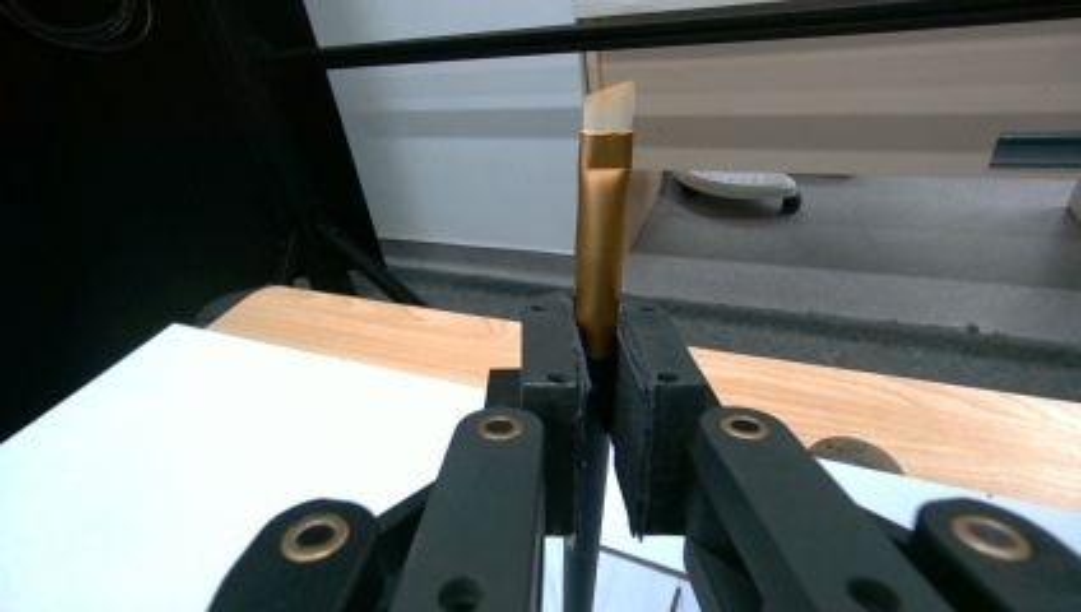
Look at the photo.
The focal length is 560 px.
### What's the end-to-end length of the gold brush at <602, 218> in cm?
4.4

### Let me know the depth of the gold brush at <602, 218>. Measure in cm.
9.0

